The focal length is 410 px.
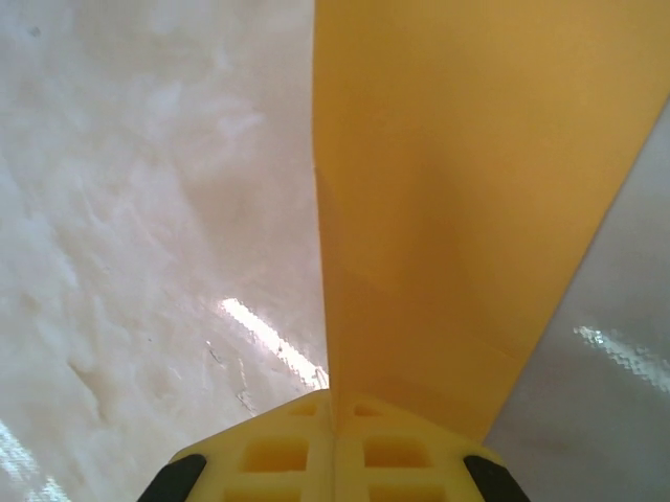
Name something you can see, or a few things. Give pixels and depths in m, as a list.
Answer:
- folded orange paper [450,209]: 0.098 m

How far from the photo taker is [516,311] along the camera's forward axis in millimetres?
94

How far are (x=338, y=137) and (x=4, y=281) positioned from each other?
142mm

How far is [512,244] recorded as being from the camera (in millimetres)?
94

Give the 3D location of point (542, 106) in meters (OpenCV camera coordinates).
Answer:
(0.046, -0.033, 0.091)

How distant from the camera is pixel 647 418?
0.280 ft

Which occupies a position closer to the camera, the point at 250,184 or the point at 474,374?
the point at 474,374

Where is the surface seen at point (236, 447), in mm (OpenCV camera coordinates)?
(-16, 31, 66)

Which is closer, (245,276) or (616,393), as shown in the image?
(616,393)

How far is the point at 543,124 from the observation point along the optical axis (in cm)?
9.1

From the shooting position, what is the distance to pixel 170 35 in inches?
5.00

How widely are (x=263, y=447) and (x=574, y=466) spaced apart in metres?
0.070

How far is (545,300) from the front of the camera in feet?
0.301

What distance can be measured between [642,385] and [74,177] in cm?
17.4

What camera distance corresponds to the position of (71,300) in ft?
0.470

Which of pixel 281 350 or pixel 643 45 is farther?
pixel 281 350

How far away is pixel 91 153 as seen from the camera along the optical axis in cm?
13.9

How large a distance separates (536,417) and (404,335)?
0.035 m
